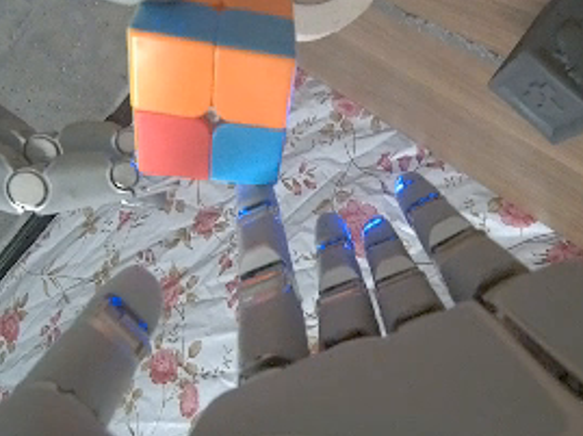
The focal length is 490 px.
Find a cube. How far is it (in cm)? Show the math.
Location: (211, 42)
Endpoints: (131, 68), (291, 83)
Apparent size = sqrt((291 - 131)^2 + (83 - 68)^2) = 161 px
True size ≈ 4.7 cm
Distance = focal length * true size / apparent size = 490 * 4.7 / 161 = 14.3 cm
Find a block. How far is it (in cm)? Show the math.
Location: (248, 148)
Endpoints: (213, 151), (280, 158)
Apparent size = sqrt((280 - 213)^2 + (158 - 151)^2) = 67 px
True size ≈ 2.2 cm
Distance = focal length * true size / apparent size = 490 * 2.2 / 67 = 16.1 cm
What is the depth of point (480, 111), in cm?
45.6
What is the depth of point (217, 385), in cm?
66.0
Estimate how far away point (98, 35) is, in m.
0.896
